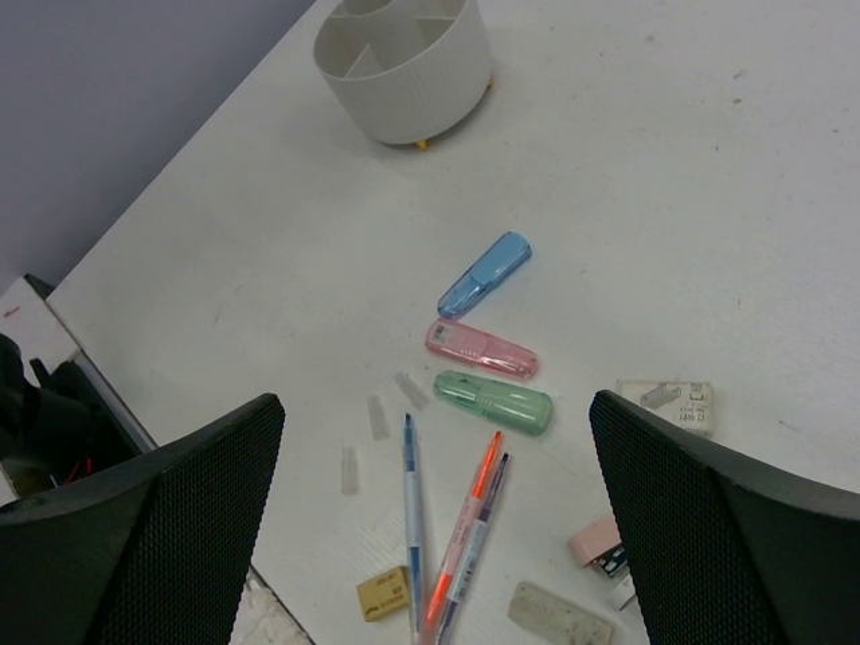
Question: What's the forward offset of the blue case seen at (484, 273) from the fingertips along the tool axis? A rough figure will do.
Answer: Approx. 21 cm

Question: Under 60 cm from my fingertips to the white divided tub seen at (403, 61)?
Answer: Yep

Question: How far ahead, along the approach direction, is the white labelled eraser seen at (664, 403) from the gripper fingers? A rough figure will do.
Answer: Approx. 8 cm

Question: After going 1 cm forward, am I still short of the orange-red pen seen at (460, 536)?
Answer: Yep

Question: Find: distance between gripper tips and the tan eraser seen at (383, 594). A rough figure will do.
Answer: Approx. 23 cm

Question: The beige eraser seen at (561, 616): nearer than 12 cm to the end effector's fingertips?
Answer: Nope

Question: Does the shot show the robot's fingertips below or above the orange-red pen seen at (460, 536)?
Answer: Above

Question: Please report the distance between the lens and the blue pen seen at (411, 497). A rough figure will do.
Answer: Approx. 35 cm

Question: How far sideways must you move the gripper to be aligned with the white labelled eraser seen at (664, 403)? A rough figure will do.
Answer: Right: 13 cm

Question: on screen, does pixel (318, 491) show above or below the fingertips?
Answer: Below

